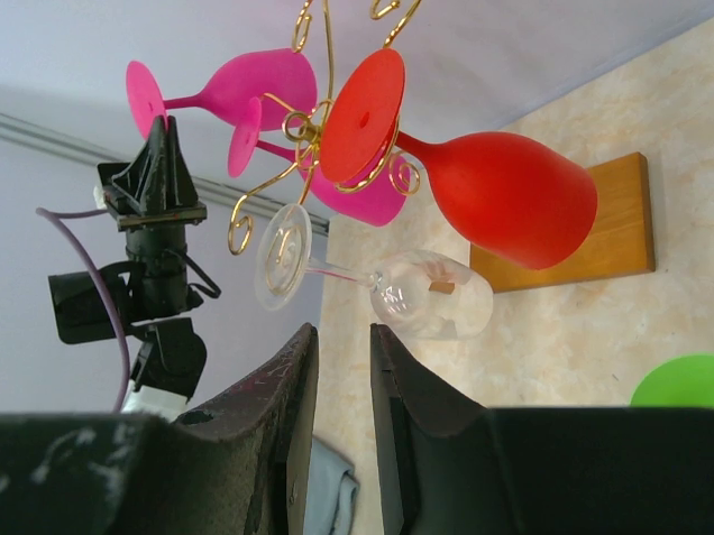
From the camera's viewpoint, is the point at (62,169) closer in than the point at (314,146)? Yes or no?
Answer:
no
From the camera's viewpoint, is the point at (347,505) closer in than the point at (163,384)? Yes or no?
Answer:
no
From the camera's viewpoint, is the point at (252,473) closer in than the point at (461,117)? Yes or no?
Answer:
yes
How far away from the viewer does the point at (74,406) sit?
Answer:
around 69.1 centimeters
Estimate the true distance between the point at (62,169) and the point at (163,384).
Answer:
around 52.1 centimeters
how far apart the point at (252,473) and the point at (314,146)
Answer:
around 30.5 centimeters
